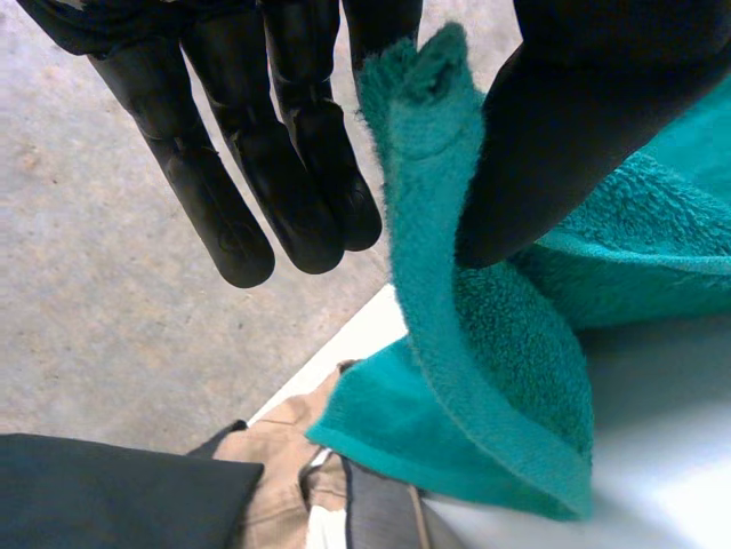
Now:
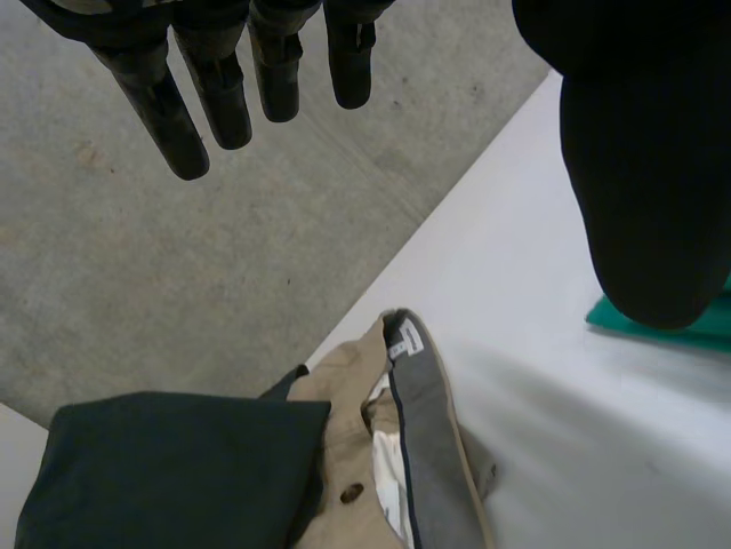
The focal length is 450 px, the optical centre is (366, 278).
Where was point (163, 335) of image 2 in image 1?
[83, 374]
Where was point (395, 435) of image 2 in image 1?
[339, 513]
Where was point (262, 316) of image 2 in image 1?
[204, 362]
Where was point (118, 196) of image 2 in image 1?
[57, 209]
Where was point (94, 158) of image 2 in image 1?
[36, 164]
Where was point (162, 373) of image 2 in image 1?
[74, 420]
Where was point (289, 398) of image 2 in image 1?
[216, 457]
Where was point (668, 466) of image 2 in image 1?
out of view
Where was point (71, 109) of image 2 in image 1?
[19, 109]
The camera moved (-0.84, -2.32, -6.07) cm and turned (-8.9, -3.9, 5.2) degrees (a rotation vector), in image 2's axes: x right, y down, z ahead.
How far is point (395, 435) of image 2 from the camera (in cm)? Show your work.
Same point in image 1: (339, 513)
Lens distortion: small
With the camera's turn undone = (339, 513) rotated by (8.9, 3.9, -5.2) degrees = (387, 430)
Disparity in x = 387 − 395 = -8 px, too small to triangulate
Depth by eye ≈ 34.2 cm
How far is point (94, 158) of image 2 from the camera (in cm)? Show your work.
Same point in image 1: (36, 164)
Lens distortion: small
With the camera's turn undone = (36, 164) rotated by (8.9, 3.9, -5.2) degrees = (55, 123)
Disparity in x = 55 − 94 = -39 px
Pixels from centre = 55 − 366 = -311 px
Depth = (focal length × move right − pixels from centre × move ahead) ÷ disparity = (450 × (-0.84) − (-311) × (-6.07)) ÷ (-39) = (-378 − 1887.77) ÷ (-39) = -2265.77 ÷ (-39) = 58.1 cm
